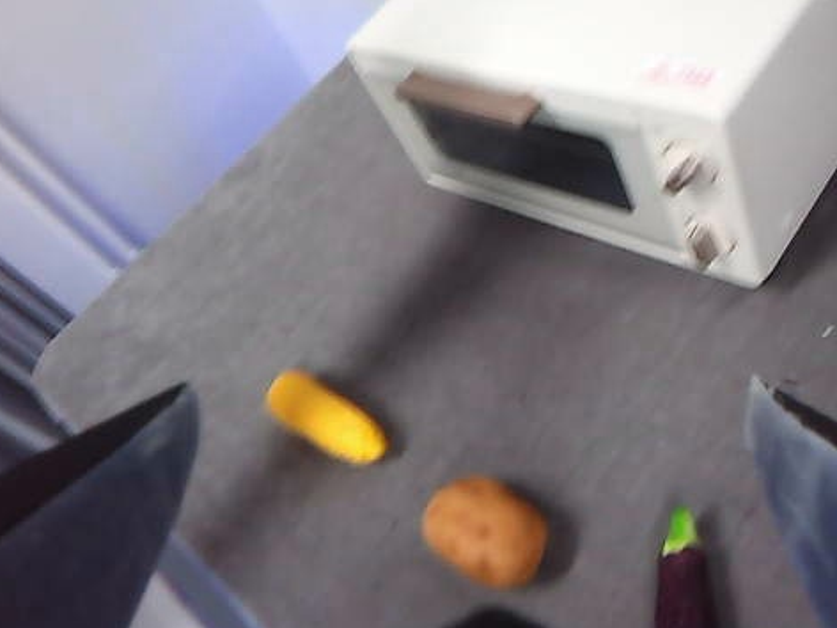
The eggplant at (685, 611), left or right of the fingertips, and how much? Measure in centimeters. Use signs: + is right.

11.9

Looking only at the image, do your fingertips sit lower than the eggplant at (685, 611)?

no

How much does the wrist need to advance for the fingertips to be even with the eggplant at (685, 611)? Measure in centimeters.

24.7

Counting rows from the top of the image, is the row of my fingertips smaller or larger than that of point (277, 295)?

larger

